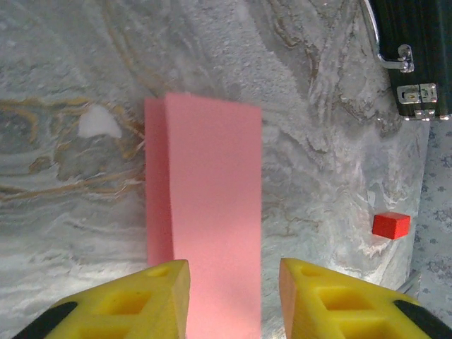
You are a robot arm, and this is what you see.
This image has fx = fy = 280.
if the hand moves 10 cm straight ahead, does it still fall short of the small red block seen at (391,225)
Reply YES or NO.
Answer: YES
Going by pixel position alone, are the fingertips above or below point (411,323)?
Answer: above
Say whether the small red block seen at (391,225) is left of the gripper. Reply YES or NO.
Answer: NO
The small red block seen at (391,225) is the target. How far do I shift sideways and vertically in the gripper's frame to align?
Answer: 22.3 cm to the right / 16.5 cm down
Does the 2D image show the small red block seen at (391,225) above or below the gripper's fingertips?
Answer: above
